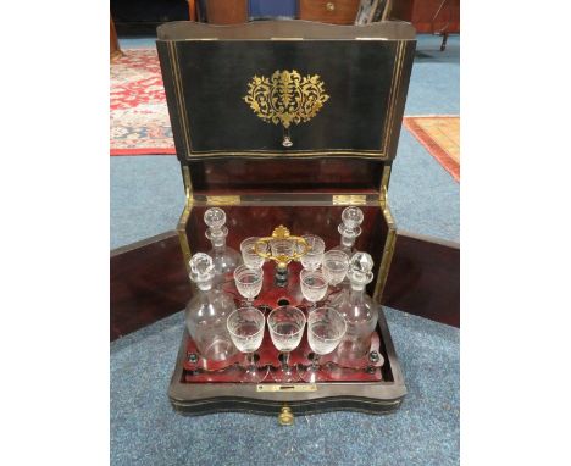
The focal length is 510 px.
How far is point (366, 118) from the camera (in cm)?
75.5
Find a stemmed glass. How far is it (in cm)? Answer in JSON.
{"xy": [286, 337], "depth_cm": 68.0}
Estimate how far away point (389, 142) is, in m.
0.770
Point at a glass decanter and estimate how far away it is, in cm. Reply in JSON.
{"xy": [209, 312], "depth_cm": 72.8}
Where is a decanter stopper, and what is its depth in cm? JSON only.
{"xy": [350, 226], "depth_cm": 79.7}
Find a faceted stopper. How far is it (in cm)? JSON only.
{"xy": [360, 270], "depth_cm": 67.9}
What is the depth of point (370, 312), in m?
0.729
